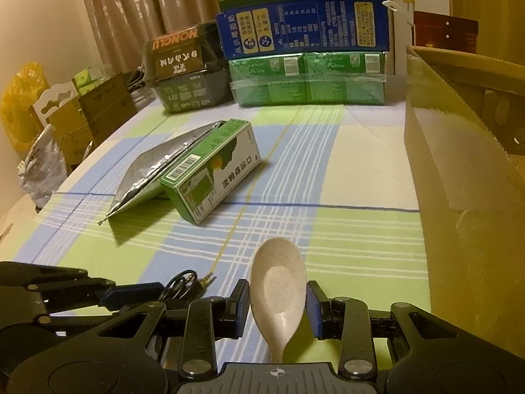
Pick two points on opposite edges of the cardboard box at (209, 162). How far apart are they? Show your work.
Actual size ~ 6.3 cm
Endpoints: (193, 146), (234, 188)
Size in pixels = sqrt((234 - 193)**2 + (188 - 146)**2) = 59 px
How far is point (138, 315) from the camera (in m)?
0.080
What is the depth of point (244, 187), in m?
0.304
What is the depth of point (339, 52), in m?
0.366
